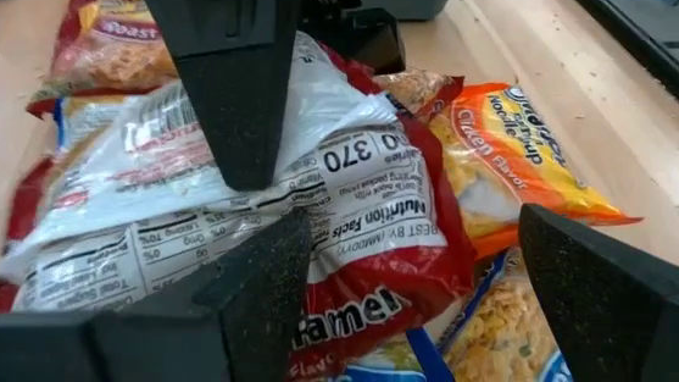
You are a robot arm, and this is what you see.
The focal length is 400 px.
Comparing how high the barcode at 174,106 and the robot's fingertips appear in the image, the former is higher.
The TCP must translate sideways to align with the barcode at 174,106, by 0.07 metres left.
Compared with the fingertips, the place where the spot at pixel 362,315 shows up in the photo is lower.
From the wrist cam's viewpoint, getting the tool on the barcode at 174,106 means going up.
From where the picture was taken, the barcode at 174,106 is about 0.12 metres away.
